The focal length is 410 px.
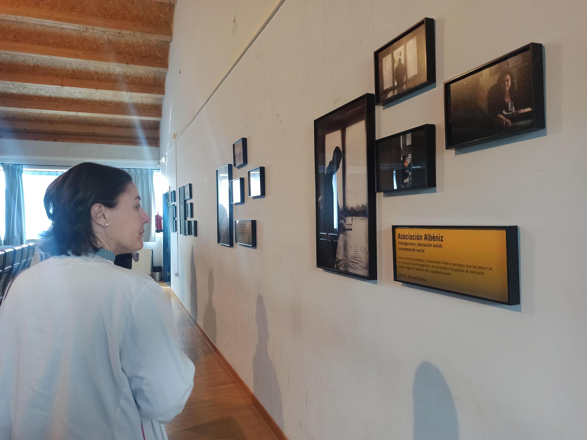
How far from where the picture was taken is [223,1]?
363cm

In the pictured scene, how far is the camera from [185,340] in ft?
15.6

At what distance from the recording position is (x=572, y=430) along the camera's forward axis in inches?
35.7

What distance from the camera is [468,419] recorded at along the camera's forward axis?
1169mm

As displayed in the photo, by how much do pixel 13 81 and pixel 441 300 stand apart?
25.8 ft

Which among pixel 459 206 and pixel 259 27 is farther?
pixel 259 27

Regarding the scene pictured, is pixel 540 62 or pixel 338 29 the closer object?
pixel 540 62

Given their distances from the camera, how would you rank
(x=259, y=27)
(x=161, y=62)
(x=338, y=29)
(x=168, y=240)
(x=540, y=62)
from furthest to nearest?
(x=168, y=240) → (x=161, y=62) → (x=259, y=27) → (x=338, y=29) → (x=540, y=62)

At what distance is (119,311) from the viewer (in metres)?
1.01

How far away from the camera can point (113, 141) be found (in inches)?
354

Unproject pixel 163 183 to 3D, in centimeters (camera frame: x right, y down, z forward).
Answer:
(-285, -79, 888)

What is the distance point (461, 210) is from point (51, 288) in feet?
3.70

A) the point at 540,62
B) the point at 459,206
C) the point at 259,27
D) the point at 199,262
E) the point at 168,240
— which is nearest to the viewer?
the point at 540,62

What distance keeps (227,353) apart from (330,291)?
2.24 meters

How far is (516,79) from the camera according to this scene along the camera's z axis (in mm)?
980

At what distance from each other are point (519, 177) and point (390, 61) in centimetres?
65

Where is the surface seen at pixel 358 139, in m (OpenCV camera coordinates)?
(0.26, -0.32, 1.63)

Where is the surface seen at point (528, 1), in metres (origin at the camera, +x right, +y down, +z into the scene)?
(0.57, -0.53, 0.98)

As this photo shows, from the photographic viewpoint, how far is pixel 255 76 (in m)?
2.88

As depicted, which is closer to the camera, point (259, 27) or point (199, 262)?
point (259, 27)

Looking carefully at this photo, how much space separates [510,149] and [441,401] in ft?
2.58

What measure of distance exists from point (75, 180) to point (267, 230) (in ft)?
5.48

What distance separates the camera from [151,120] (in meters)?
8.91
